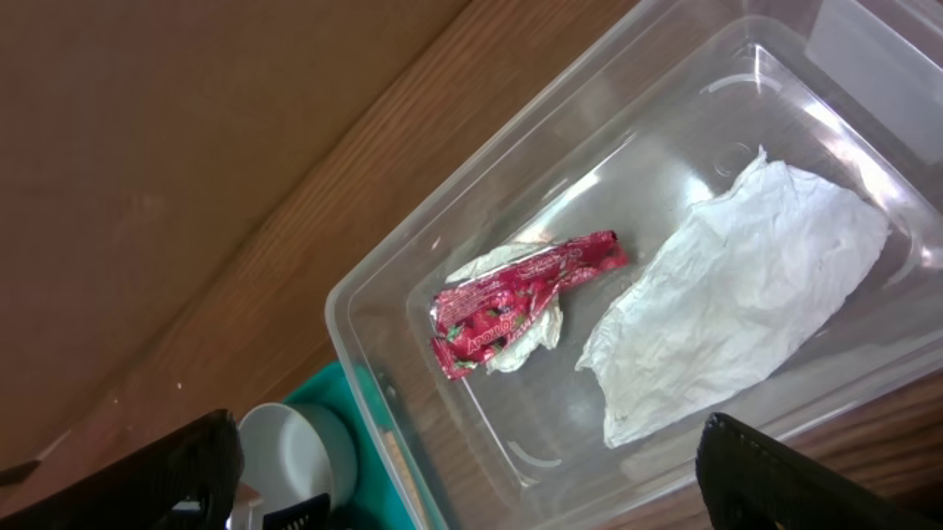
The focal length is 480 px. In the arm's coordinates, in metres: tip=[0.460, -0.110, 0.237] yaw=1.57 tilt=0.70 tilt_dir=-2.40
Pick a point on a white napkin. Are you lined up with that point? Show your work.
White napkin: at (763, 259)
Going straight down, the gripper lands at: (652, 344)
Gap right in the image ≈ 0.059 m
Gap up in the image ≈ 0.050 m
Image right, in the arm's axes = (cos(yaw), sin(yaw)) = (cos(1.57), sin(1.57)) = (0.001, 1.000)
Image up, in the arm's axes = (-sin(yaw), cos(yaw)) = (-1.000, 0.001)
Move = gap right × image right + gap up × image up = 0.059 × (0.001, 1.000) + 0.050 × (-1.000, 0.001) = (-0.050, 0.059) m
New position = tip + move = (0.460, -0.110) + (-0.050, 0.059) = (0.410, -0.051) m
Distance to move = √((-0.050)² + 0.059²) = 0.077 m
Lined up (within 0.02 m)? 0.077 ≥ 0.02, so no
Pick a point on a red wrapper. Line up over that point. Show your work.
Red wrapper: at (486, 309)
Going straight down, the gripper lands at: (652, 344)
Gap right in the image ≈ -0.099 m
Gap up in the image ≈ 0.020 m
Image right, in the arm's axes = (cos(yaw), sin(yaw)) = (cos(1.57), sin(1.57)) = (0.001, 1.000)
Image up, in the arm's axes = (-sin(yaw), cos(yaw)) = (-1.000, 0.001)
Move = gap right × image right + gap up × image up = -0.099 × (0.001, 1.000) + 0.020 × (-1.000, 0.001) = (-0.020, -0.099) m
New position = tip + move = (0.460, -0.110) + (-0.020, -0.099) = (0.440, -0.209) m
Distance to move = √((-0.020)² + (-0.099)²) = 0.101 m
Already lined up (within 0.02 m)? 0.101 ≥ 0.02, so no
